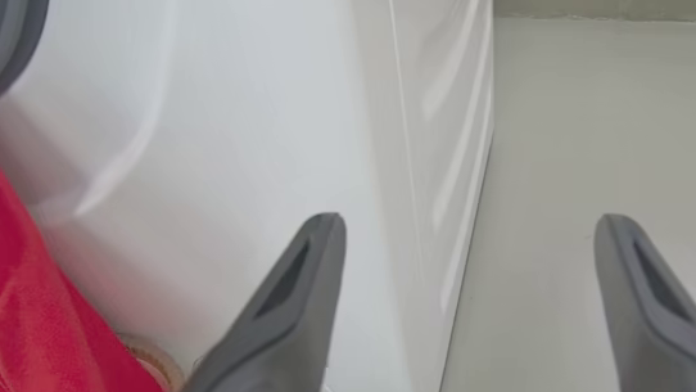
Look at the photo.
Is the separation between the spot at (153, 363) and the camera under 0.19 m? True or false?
False.
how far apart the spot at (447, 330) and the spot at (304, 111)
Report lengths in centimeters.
28.7 cm.
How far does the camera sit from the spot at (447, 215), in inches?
17.9 in.
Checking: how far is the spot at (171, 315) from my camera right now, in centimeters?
40.5 cm.
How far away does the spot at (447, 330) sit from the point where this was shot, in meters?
0.496 m.
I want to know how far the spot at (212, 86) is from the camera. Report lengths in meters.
0.271 m.
